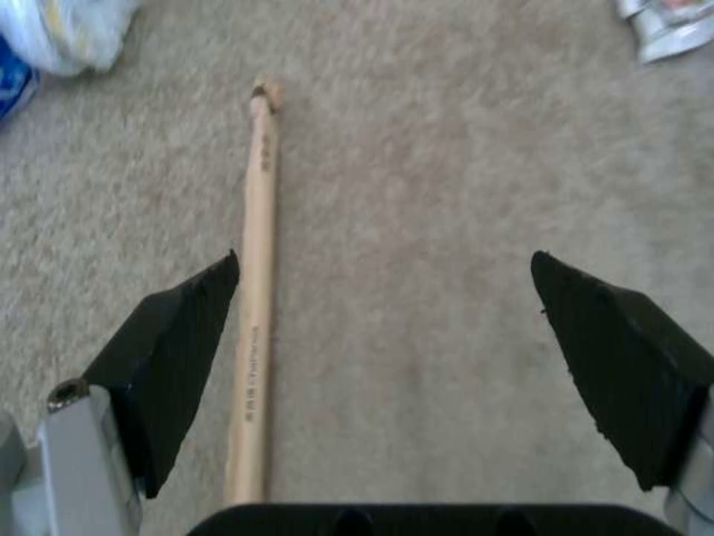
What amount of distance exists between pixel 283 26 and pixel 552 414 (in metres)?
0.257

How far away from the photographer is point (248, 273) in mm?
198

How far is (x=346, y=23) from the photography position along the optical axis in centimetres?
26.2

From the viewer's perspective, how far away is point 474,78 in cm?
24.5

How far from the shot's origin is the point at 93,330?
205 mm

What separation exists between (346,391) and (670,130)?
0.240 metres

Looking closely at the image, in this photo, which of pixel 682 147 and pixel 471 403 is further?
pixel 682 147

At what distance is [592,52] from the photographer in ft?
0.818

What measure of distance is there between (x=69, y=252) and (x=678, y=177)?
0.377m

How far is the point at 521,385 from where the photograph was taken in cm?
19.1

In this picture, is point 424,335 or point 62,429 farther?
point 424,335

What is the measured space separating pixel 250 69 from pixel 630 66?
10.33 inches

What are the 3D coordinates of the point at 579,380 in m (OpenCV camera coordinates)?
(0.061, 0.023, 0.099)

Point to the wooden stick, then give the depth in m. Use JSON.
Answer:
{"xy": [257, 299], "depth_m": 0.195}

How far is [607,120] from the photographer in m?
0.234

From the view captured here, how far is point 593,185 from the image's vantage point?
0.726 ft

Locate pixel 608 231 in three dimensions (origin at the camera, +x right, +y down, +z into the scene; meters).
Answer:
(0.148, -0.016, 0.213)

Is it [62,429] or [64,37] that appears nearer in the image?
[62,429]
